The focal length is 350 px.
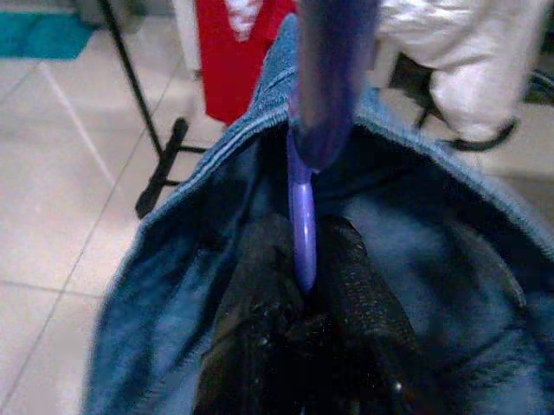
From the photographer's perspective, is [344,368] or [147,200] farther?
[147,200]

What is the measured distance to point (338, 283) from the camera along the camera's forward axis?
0.210 feet

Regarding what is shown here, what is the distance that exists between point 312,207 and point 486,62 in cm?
61.9

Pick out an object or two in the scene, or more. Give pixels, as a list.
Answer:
- purple hanger [305, 207]

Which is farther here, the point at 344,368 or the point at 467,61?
the point at 467,61

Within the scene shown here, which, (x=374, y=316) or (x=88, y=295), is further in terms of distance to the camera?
(x=88, y=295)

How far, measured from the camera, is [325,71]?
0.061m

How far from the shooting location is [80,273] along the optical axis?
33.14 inches

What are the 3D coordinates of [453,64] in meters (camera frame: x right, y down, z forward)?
(0.295, -0.232, 0.583)

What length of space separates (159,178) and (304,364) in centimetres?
96.6

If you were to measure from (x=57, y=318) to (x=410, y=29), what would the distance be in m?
0.914

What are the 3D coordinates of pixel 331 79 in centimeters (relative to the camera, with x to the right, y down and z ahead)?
(1.0, -2.2, 6.2)

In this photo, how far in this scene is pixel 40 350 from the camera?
0.755 meters

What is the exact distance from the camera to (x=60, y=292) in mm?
818

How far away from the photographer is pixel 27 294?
816 mm

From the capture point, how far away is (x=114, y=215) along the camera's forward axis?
3.040 ft

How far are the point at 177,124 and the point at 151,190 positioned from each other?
253mm

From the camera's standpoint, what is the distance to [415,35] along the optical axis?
1.839ft
